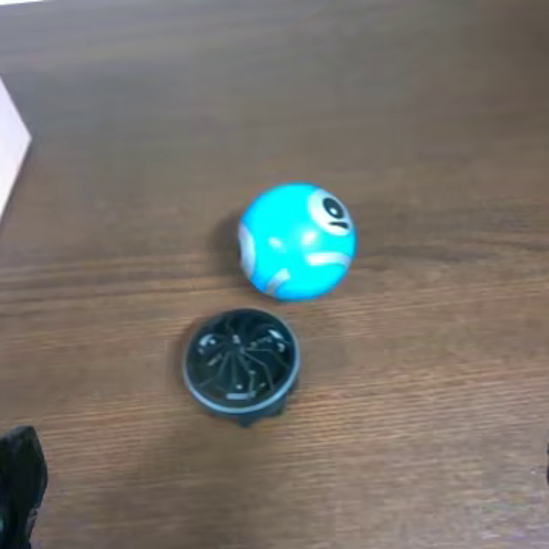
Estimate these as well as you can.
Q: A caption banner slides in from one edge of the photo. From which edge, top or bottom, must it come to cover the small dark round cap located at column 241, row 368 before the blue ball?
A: bottom
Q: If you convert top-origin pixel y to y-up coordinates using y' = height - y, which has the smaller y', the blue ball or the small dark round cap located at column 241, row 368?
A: the small dark round cap
